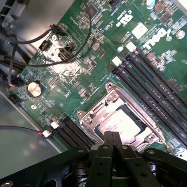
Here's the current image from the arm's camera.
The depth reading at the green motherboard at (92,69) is nineteen centimetres.
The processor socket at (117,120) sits nineteen centimetres from the camera.
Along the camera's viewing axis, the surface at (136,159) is nine centimetres out.
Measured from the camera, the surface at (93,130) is twenty-one centimetres away.
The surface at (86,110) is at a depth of twenty-one centimetres.
